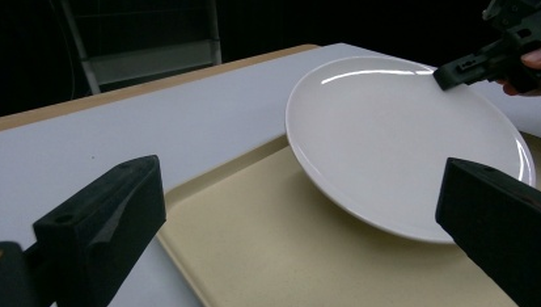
At what distance from the camera does the tray located at 290,256 appear? I need it in inches. Number only. Answer: 8.1
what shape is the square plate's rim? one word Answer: Round
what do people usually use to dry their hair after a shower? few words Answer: a towel or hair dryer
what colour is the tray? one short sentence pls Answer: The tray is beige.
the surface at 257,217 or the surface at 72,284 nearer to camera Answer: surface at 72,284
Is it the surface at 212,294 or the surface at 81,20 that's farther from the camera? Answer: surface at 81,20
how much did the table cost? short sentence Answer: I can't tell what the table cost from a photo.
Camera distance of the plate located at 401,146? I need it in inches. Number only. Answer: 10.2
